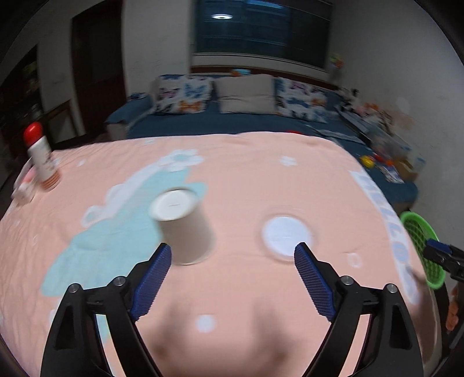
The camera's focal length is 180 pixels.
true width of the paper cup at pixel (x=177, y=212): 51mm
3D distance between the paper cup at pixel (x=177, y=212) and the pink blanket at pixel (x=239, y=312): 134mm
